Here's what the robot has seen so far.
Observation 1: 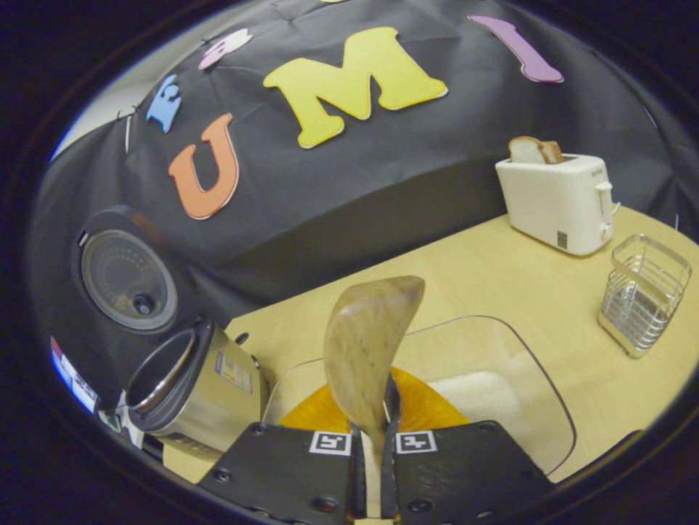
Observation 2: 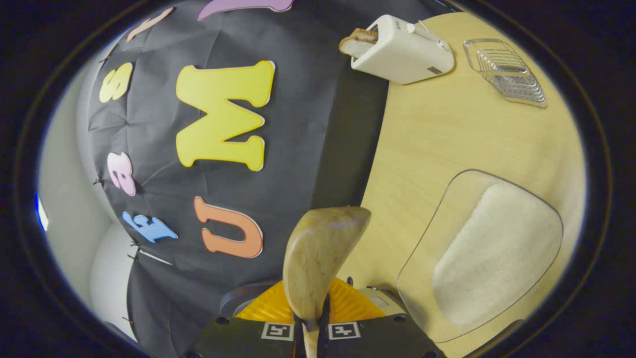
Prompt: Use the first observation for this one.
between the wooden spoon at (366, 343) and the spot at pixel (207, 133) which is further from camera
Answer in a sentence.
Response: Of the wooden spoon at (366, 343) and the spot at pixel (207, 133), the one with the larger depth is the spot at pixel (207, 133).

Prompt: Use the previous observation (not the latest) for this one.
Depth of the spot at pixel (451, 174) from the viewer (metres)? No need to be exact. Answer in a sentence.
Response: The distance between the lens and the spot at pixel (451, 174) is 0.46 metres.

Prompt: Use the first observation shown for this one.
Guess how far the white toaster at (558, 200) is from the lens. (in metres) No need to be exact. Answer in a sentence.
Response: Seen from the camera, the white toaster at (558, 200) lies at a depth of 0.26 metres.

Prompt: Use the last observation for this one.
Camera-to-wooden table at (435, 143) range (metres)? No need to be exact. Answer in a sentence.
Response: The wooden table at (435, 143) has a depth from the camera of 0.36 metres.

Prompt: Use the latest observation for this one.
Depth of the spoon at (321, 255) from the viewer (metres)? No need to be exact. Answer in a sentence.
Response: The spoon at (321, 255) is at a depth of 0.08 metres.

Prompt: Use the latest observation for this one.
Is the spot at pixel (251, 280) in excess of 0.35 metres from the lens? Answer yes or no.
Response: Yes

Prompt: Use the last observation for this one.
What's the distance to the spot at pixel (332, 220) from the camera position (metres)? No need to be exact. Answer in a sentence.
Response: The distance between the lens and the spot at pixel (332, 220) is 0.08 metres.

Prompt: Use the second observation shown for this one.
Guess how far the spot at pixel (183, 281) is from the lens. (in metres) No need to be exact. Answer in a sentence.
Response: The spot at pixel (183, 281) lies at roughly 0.71 metres from the camera.

